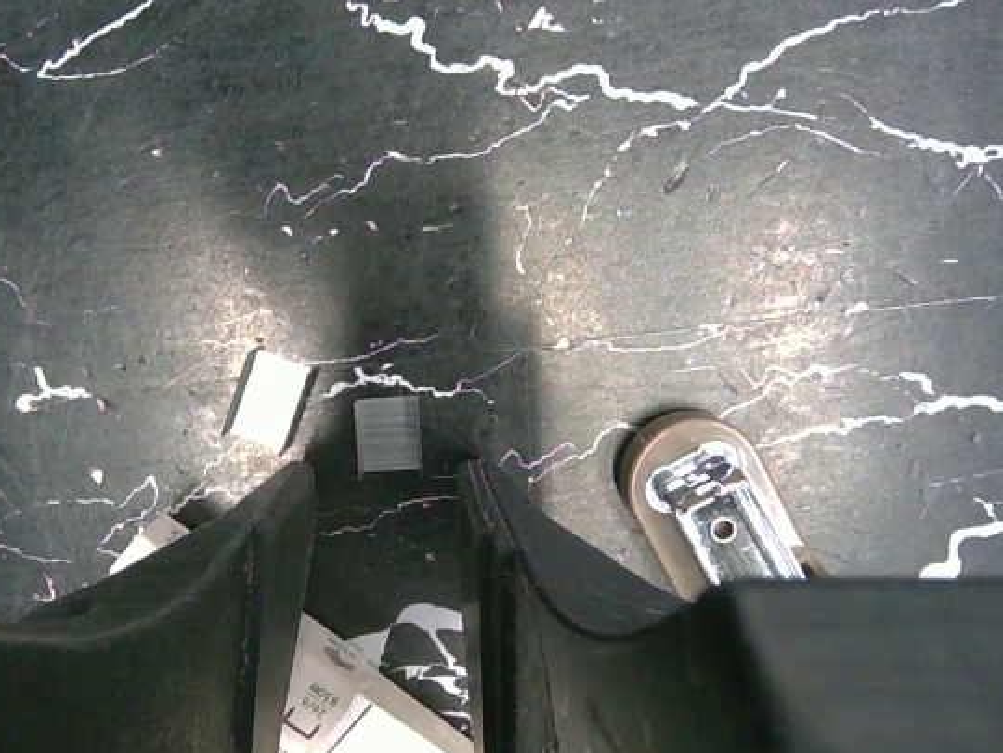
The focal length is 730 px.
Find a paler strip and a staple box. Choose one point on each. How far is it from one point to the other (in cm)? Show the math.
Paler strip: at (272, 398), depth ≈ 15.1 cm
Staple box: at (370, 740), depth ≈ 15.0 cm
Gap in the image plane ≈ 7.3 cm
Depth gap = 15.1 − 15.0 = 0.1 cm
Total distance = √(gap in the image plane² + depth gap²) = √(7.3² + 0.1²) = 7.3 cm
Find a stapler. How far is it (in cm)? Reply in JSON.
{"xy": [712, 517], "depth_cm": 13.8}
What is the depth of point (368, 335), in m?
0.148
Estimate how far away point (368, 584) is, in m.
0.158
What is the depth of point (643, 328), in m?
0.147
